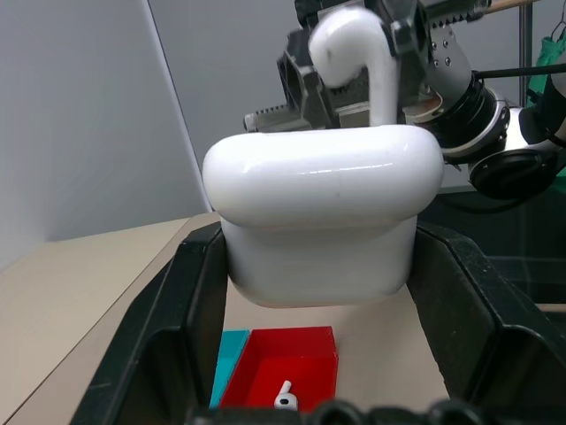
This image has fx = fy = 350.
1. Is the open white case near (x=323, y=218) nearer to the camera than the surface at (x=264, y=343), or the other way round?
the open white case near (x=323, y=218)
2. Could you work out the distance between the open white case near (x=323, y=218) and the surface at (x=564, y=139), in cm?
about 30.6 cm
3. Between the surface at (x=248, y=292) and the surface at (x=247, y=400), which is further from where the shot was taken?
the surface at (x=247, y=400)
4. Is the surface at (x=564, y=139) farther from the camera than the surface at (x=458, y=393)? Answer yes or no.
yes
